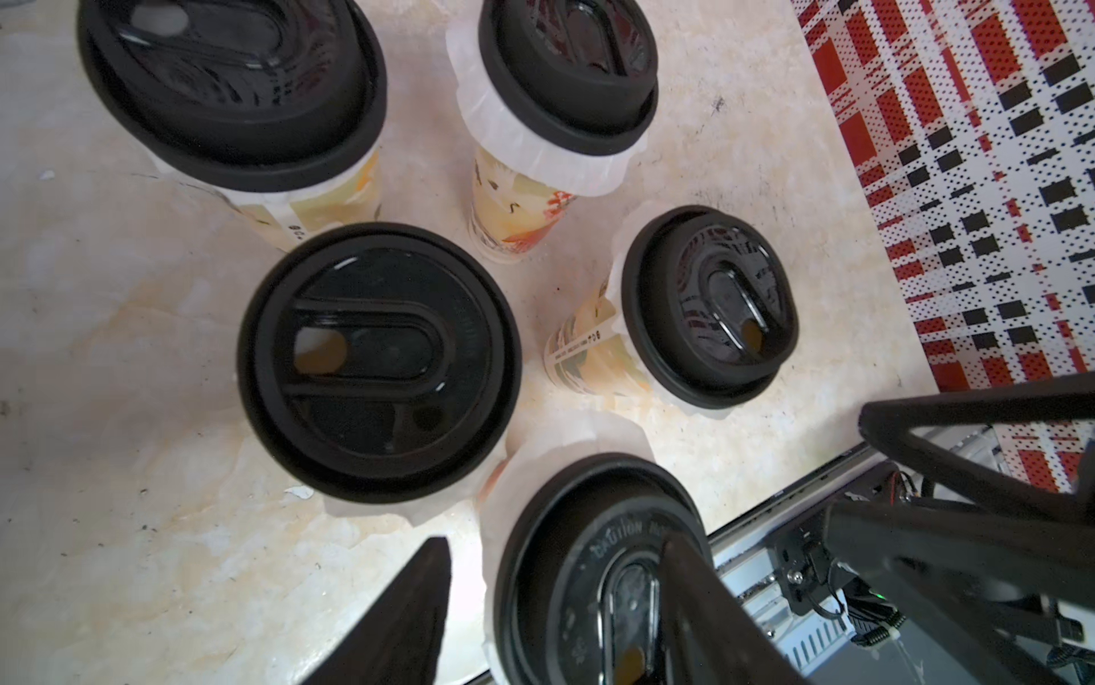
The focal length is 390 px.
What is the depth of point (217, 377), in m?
0.256
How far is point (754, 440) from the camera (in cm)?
38.9
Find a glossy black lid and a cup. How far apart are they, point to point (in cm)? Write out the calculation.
Glossy black lid: at (709, 305), depth: about 16.4 cm
Cup: at (248, 93), depth: about 12.1 cm
Gap in the image plane: about 17.3 cm
Depth gap = 16.4 - 12.1 = 4.3 cm
Total distance = sqrt(gap in the image plane^2 + depth gap^2) = sqrt(17.3^2 + 4.3^2) = 17.8 cm
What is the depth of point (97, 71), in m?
0.118
